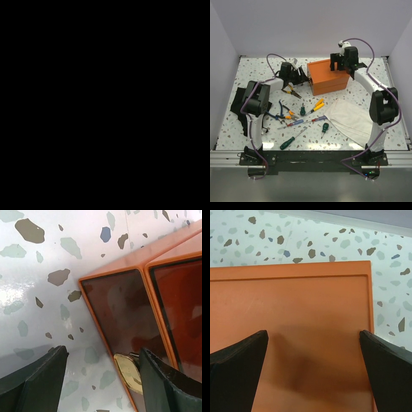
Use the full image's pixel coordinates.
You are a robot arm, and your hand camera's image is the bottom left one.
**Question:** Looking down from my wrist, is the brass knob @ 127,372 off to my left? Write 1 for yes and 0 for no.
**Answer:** 0

